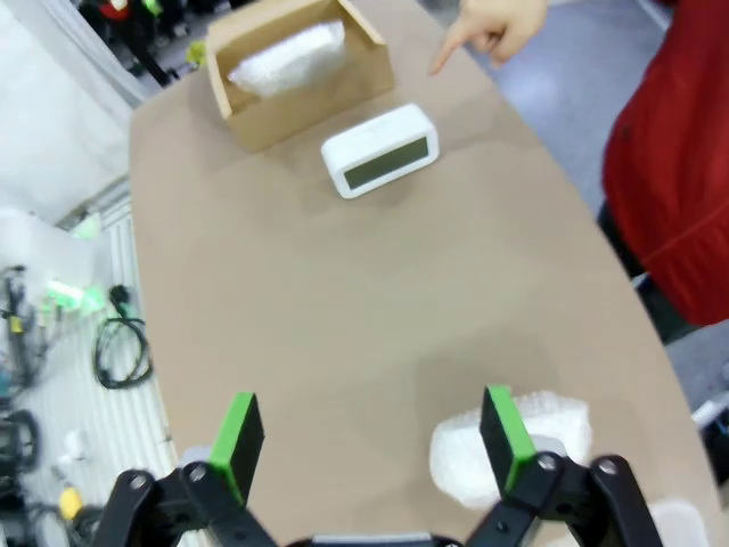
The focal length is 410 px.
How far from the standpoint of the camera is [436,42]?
0.598m

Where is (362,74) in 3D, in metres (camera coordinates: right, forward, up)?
(-0.004, 0.530, 0.287)

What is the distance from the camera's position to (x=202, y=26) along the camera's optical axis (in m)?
2.196

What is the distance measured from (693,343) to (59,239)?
185.5 centimetres

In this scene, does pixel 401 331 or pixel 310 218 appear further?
pixel 310 218

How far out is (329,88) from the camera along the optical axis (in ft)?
1.744

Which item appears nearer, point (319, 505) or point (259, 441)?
point (259, 441)

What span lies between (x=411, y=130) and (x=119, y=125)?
1.690m

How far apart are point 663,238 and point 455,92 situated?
1.215 feet

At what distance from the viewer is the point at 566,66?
5.340ft

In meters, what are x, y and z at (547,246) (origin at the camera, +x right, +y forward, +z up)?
(0.213, 0.455, 0.040)

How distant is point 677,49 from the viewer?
0.332m

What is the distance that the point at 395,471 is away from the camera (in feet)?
1.348

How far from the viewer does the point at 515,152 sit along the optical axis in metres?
0.503

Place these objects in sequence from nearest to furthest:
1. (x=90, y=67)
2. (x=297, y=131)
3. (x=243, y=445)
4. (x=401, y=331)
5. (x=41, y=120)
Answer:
1. (x=243, y=445)
2. (x=401, y=331)
3. (x=297, y=131)
4. (x=41, y=120)
5. (x=90, y=67)

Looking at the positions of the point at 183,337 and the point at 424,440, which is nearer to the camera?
the point at 424,440

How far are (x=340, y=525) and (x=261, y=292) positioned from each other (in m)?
0.295

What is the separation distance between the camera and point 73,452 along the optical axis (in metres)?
0.594

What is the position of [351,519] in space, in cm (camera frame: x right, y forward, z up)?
(-1.6, 40.2, -25.9)

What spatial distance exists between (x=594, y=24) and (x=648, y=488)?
7.580 feet

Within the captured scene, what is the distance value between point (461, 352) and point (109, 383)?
2.048 ft

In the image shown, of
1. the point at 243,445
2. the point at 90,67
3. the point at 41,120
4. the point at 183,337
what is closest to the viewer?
the point at 243,445

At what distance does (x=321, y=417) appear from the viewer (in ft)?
1.460
